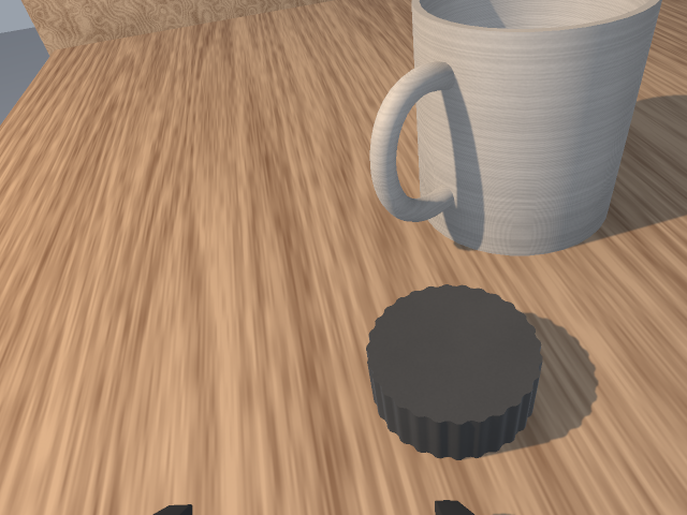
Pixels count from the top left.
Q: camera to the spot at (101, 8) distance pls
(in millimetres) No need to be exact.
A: about 533 millimetres
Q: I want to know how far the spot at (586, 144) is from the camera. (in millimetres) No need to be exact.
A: about 185 millimetres
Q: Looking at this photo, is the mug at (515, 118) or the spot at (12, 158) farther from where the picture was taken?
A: the spot at (12, 158)
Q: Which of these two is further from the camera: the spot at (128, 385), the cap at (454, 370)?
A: the spot at (128, 385)
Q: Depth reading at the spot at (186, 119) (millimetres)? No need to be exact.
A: about 370 millimetres
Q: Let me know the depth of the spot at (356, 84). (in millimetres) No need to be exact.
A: about 379 millimetres
